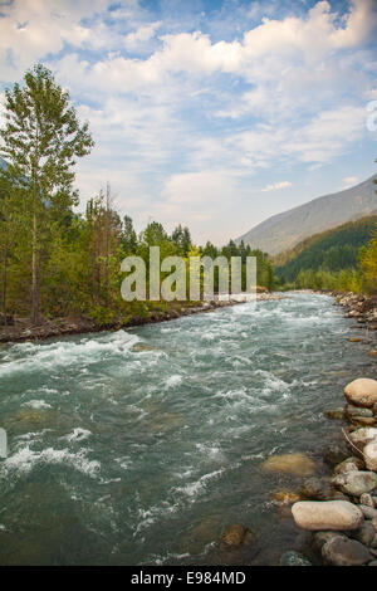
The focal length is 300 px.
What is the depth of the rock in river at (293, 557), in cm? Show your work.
Opposite edges: (279, 562), (311, 562)
Real size ~ 37.9 cm
Size in pixels = 311 - 279 = 32 px
Distance from the camera = focal length * real size / size in pixels = 300 * 37.9 / 32 = 355.3 cm
